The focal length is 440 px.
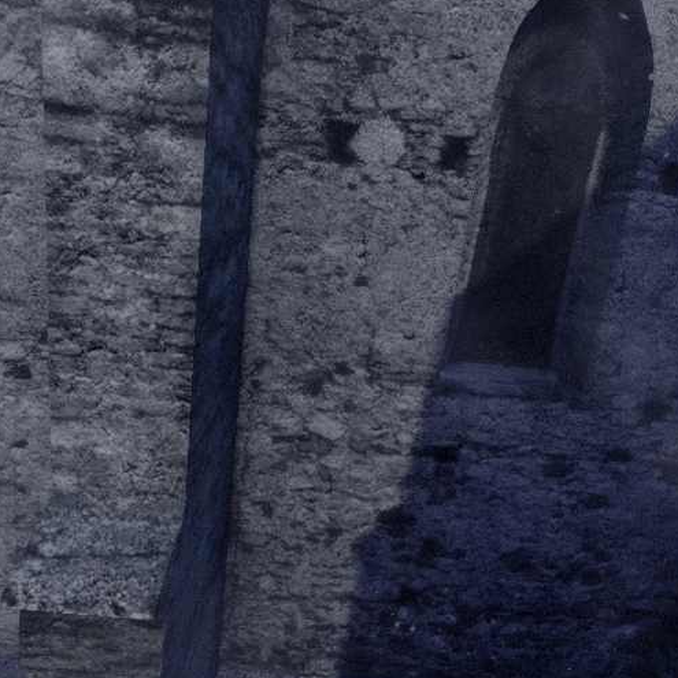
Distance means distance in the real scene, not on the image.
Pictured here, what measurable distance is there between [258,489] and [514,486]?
1946 millimetres

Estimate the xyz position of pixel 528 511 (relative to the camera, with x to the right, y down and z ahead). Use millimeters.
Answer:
(1467, 1329, 3438)

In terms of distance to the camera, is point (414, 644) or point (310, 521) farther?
point (414, 644)

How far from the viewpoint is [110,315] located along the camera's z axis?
6.16ft

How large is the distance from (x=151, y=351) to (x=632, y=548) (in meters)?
3.89

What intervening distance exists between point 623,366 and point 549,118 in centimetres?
184

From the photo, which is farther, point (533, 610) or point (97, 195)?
point (533, 610)

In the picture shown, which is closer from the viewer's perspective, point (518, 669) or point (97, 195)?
point (97, 195)

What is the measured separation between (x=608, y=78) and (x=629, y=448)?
2.66 meters

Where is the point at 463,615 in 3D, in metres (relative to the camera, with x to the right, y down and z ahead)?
(1.03, 2.27, 3.70)

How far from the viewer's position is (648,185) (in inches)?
110

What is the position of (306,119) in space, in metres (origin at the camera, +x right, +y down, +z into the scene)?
(-0.20, -1.37, 2.67)

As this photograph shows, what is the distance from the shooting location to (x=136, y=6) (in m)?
1.60

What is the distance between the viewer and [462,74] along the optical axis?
260 cm

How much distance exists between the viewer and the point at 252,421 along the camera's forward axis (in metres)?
3.22

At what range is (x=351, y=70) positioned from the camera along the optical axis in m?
2.60

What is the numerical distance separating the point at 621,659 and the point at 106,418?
4.58 meters

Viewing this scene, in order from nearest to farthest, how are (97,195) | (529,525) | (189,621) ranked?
(97,195) → (189,621) → (529,525)

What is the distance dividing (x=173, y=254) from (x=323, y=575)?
290 cm

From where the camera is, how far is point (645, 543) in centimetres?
352

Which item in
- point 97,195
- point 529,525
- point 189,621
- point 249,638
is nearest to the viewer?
point 97,195

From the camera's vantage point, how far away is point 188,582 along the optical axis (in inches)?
92.5

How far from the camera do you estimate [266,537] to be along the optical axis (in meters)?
3.49
